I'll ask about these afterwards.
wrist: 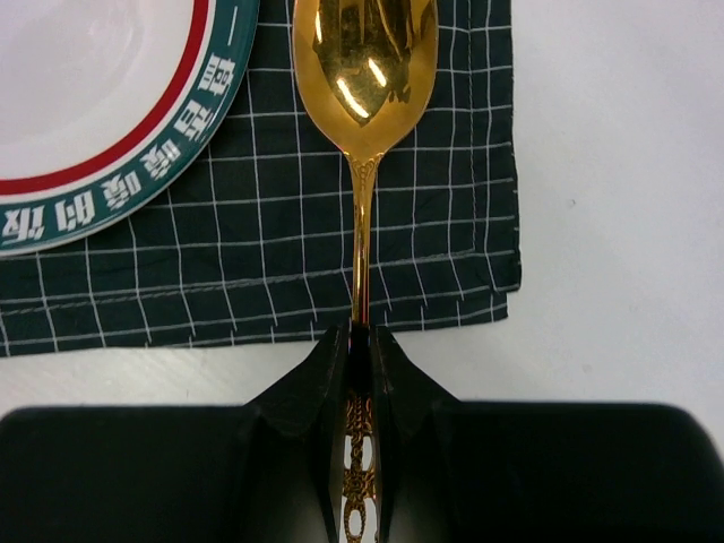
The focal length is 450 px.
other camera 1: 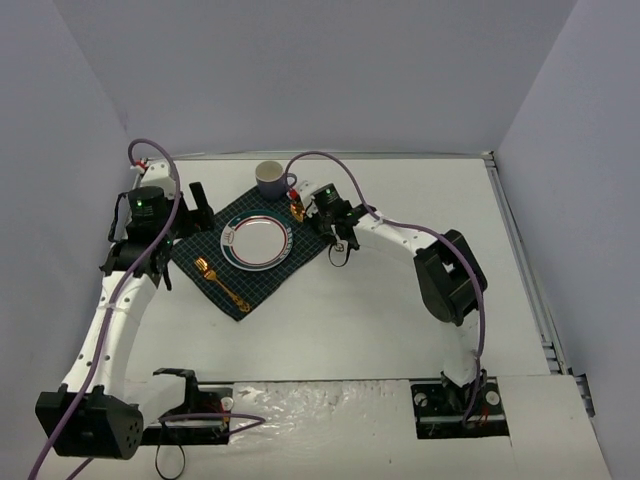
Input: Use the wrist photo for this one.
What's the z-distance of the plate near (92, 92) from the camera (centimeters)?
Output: 16.3 cm
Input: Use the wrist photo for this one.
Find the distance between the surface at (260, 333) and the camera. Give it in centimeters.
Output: 19.4 cm
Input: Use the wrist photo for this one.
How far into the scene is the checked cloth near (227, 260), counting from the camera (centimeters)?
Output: 18.3 cm
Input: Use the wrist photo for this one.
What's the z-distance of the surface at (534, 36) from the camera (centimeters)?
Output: 19.6 cm
